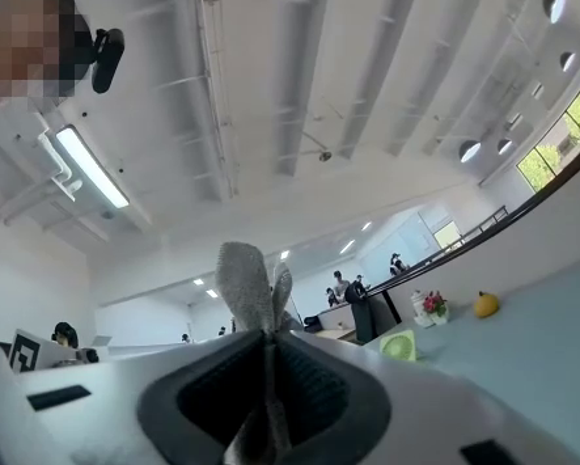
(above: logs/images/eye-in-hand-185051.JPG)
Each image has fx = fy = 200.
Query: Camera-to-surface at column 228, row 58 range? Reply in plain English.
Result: The camera's distance to the surface at column 228, row 58 comes out to 1.62 m.
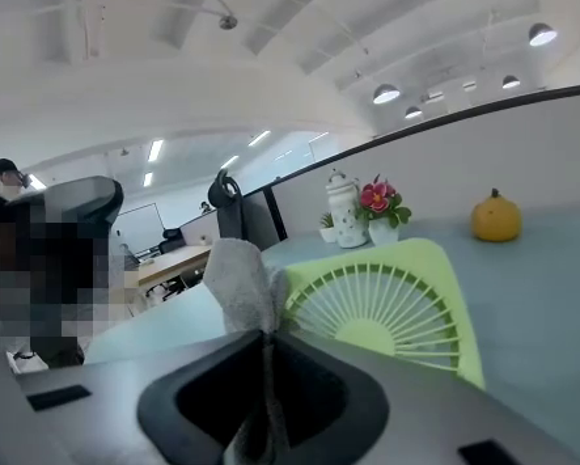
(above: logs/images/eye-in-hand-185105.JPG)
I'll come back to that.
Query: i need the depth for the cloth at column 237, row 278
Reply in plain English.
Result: The distance from the camera to the cloth at column 237, row 278 is 0.11 m.
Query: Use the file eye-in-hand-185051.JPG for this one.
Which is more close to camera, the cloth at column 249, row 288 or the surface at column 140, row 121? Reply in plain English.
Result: In the depth comparison of the cloth at column 249, row 288 and the surface at column 140, row 121, the closer one is the cloth at column 249, row 288.
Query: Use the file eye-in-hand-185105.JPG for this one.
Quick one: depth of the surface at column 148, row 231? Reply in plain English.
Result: Looking through the camera, the surface at column 148, row 231 is about 3.29 m away.
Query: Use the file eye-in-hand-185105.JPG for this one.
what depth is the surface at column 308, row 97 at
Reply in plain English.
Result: From the lens, the surface at column 308, row 97 is about 3.52 m away.
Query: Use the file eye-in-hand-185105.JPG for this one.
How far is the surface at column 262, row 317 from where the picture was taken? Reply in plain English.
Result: The surface at column 262, row 317 appears at a camera distance of 0.10 m.
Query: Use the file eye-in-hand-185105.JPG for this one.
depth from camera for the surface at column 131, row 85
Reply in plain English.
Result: The depth at the surface at column 131, row 85 is 1.50 m.
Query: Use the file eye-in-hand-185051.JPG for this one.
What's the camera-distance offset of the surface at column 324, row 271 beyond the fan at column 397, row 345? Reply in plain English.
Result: The surface at column 324, row 271 is farther from the camera than the fan at column 397, row 345 by 4.85 m.
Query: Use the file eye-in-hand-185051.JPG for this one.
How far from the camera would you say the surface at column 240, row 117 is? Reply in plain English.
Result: Relative to the camera, the surface at column 240, row 117 sits at a depth of 2.33 m.
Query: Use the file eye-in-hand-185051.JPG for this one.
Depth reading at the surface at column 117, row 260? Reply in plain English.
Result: The camera's distance to the surface at column 117, row 260 comes out to 2.47 m.
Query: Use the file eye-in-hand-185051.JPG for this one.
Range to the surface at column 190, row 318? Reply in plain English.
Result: From the look of it, the surface at column 190, row 318 is 4.69 m from the camera.
